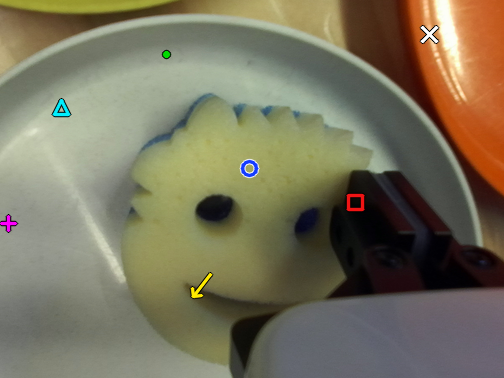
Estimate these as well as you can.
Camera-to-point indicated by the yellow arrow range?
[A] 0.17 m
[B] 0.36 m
A
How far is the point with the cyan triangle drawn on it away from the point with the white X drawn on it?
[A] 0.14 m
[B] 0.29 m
A
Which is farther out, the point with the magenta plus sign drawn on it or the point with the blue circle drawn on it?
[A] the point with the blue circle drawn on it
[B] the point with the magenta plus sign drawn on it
B
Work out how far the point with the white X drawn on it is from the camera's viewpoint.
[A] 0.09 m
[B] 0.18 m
B
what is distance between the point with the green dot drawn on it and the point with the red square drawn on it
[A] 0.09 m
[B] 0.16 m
A
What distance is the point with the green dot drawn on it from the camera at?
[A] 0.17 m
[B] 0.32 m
A
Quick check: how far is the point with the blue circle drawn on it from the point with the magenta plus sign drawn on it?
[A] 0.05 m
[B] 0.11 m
B
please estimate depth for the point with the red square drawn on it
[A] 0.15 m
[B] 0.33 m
A
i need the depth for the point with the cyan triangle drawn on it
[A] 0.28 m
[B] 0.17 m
B
